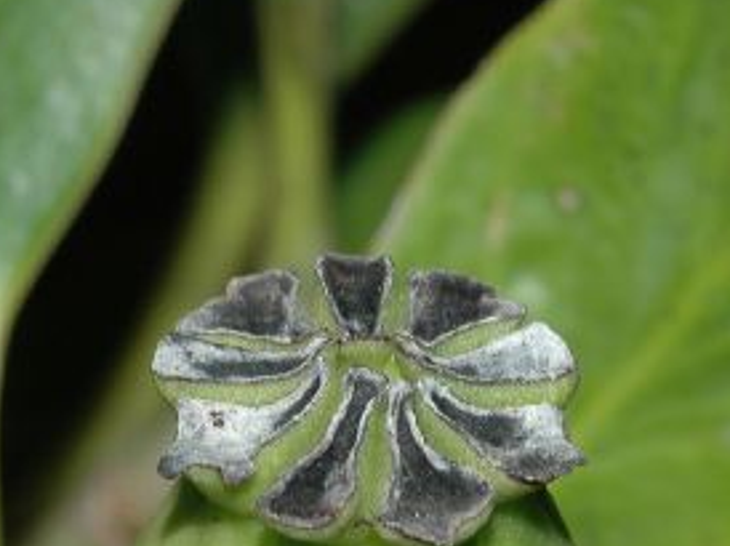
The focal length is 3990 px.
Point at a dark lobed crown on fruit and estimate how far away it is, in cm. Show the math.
Position in the image: (366, 403)
Endpoints: (163, 392), (558, 414)
Apparent size = √((558 − 163)² + (414 − 392)²) = 396 px
Actual size ≈ 1.7 cm
Depth = focal length × actual size / apparent size = 3990 × 1.7 / 396 = 17.1 cm
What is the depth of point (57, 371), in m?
0.28
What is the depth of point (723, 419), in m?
0.21
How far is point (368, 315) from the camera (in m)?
0.18
